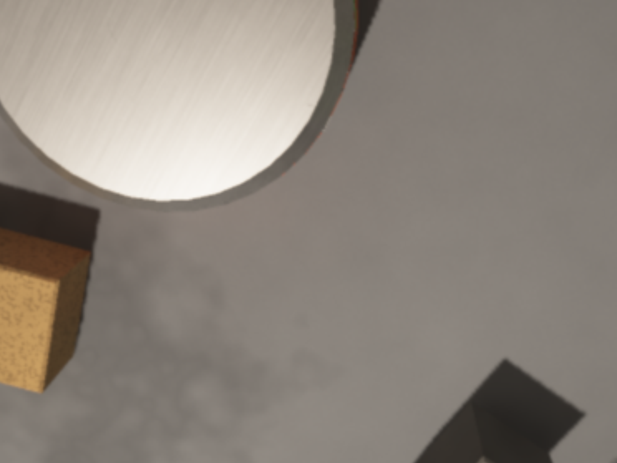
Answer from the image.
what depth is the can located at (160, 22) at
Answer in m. Around 0.163 metres.
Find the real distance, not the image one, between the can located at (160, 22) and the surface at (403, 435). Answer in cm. Around 13.7 centimetres.
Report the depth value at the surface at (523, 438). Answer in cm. Around 22.1 centimetres.
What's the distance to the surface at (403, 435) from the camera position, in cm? Around 22.7 centimetres.
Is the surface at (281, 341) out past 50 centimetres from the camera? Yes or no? No.
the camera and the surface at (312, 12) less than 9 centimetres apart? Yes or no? No.
